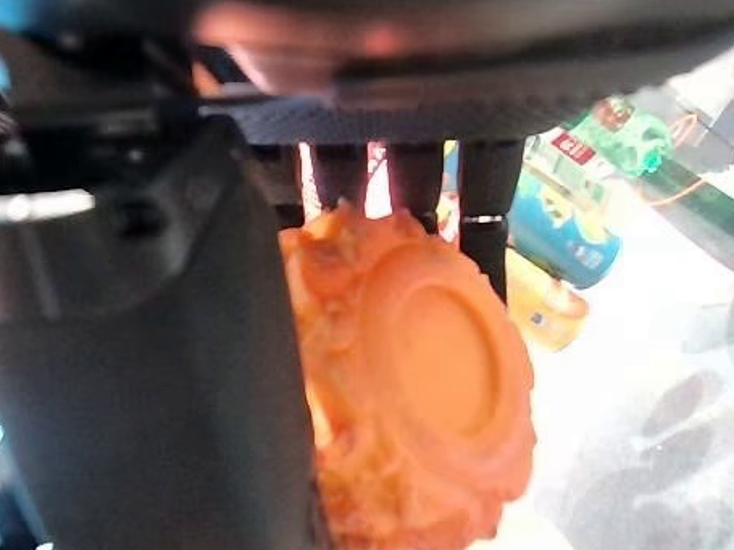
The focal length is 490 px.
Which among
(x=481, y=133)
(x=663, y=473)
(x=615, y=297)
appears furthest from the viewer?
(x=615, y=297)

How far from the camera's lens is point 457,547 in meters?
0.09

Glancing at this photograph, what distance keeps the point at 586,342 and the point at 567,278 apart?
5.9cm

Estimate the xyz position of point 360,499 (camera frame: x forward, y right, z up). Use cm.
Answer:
(8.6, -0.1, -4.0)

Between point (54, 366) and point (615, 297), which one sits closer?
point (54, 366)

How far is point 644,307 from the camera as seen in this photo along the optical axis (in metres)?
0.39

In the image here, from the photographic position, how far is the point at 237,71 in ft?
0.18

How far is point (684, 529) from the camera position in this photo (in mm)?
270

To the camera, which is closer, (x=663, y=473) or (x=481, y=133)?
(x=481, y=133)

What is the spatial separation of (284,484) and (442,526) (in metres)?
0.04

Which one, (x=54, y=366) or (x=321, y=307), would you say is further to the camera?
(x=321, y=307)

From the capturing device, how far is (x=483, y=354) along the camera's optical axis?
0.10 meters

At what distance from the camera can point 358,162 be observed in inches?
4.82

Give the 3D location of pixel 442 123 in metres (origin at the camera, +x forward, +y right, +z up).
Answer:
(0.080, 0.013, 0.025)

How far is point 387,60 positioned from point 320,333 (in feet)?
0.17

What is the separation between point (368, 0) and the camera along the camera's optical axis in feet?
0.15

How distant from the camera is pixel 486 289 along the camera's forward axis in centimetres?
10.9

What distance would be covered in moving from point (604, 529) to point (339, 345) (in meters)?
0.30

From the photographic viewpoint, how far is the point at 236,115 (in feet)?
0.25

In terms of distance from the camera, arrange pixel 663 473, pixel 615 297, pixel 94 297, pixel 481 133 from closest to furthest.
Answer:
pixel 94 297 → pixel 481 133 → pixel 663 473 → pixel 615 297

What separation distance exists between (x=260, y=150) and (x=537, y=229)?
0.35 metres

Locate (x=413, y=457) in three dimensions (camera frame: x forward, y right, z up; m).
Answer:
(0.089, 0.009, -0.034)

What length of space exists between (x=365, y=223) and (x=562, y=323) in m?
0.36
